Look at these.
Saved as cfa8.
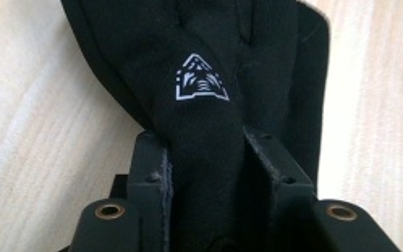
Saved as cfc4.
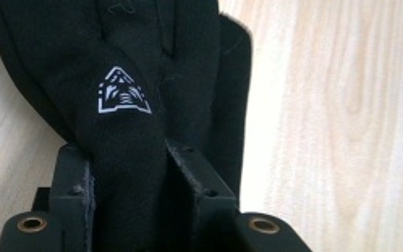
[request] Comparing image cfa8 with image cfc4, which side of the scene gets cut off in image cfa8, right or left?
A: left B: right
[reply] B: right
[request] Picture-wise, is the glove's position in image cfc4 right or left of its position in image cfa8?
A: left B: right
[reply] A: left
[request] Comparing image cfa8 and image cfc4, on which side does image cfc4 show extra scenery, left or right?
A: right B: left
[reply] A: right
